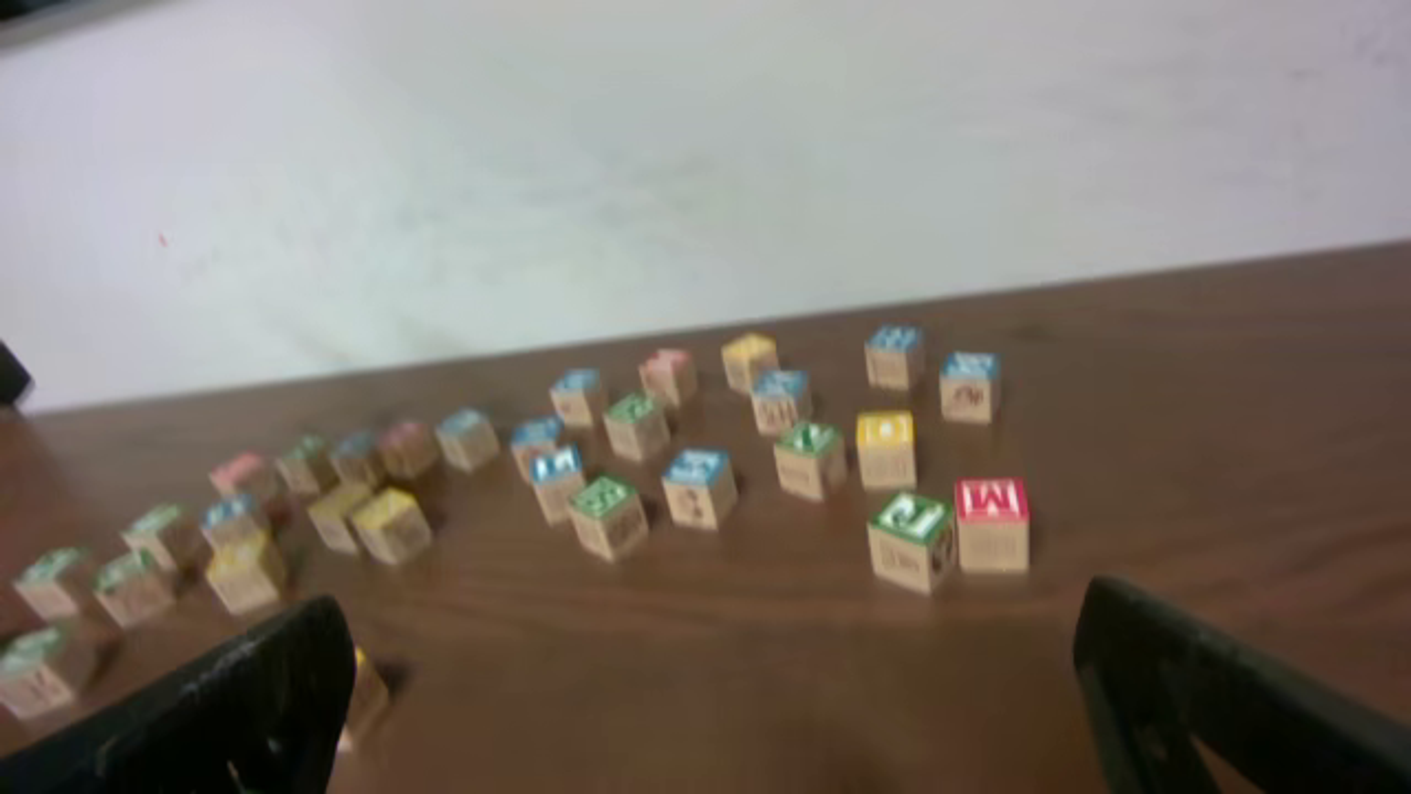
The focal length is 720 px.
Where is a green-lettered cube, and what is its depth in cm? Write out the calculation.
Pixel: (913, 526)
Edge pixels: (911, 495), (911, 587)
Size in the image = 587 − 495 = 92 px
Physical size ≈ 4.2 cm
Distance = focal length × physical size ÷ size in the image = 720 × 4.2 ÷ 92 = 32.9 cm
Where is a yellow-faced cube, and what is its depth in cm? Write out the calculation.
Pixel: (885, 428)
Edge pixels: (884, 414), (888, 489)
Size in the image = √((888 − 884)² + (489 − 414)²) = 75 px
Physical size ≈ 4.1 cm
Distance = focal length × physical size ÷ size in the image = 720 × 4.1 ÷ 75 = 39.4 cm
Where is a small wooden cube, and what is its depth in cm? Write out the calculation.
Pixel: (993, 503)
Edge pixels: (992, 479), (992, 570)
Size in the image = 570 − 479 = 91 px
Physical size ≈ 4.1 cm
Distance = focal length × physical size ÷ size in the image = 720 × 4.1 ÷ 91 = 32.4 cm
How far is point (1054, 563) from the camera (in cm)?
32.6
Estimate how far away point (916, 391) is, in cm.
47.9
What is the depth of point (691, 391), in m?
0.539
